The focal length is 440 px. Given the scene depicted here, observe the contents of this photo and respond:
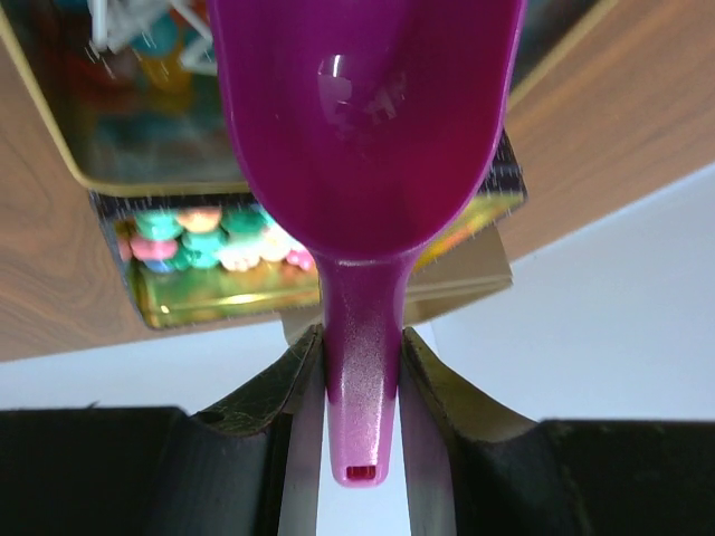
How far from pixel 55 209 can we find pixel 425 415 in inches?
8.83

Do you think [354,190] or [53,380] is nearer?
[354,190]

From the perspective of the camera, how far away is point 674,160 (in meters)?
0.36

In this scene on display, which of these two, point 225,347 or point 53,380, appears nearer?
point 53,380

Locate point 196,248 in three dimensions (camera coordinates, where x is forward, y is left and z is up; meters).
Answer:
(0.246, 0.095, 0.015)

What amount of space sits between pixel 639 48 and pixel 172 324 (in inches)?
11.18

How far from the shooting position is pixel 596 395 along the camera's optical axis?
21.32 inches

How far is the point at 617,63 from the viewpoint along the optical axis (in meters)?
0.21

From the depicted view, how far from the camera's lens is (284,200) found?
0.10 metres

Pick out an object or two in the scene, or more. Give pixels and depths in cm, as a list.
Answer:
- purple scoop (370,134): 10.3 cm

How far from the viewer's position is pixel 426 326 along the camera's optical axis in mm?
825

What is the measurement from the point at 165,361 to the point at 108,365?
70 millimetres

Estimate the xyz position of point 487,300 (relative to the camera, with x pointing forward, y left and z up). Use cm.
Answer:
(69.7, -19.2, -4.1)

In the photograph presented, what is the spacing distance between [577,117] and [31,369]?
647 mm

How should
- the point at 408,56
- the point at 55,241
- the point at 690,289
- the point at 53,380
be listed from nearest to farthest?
1. the point at 408,56
2. the point at 55,241
3. the point at 690,289
4. the point at 53,380

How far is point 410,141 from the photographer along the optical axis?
101 mm

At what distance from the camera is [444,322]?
2.619 feet

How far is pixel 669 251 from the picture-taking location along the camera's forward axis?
45.3 cm
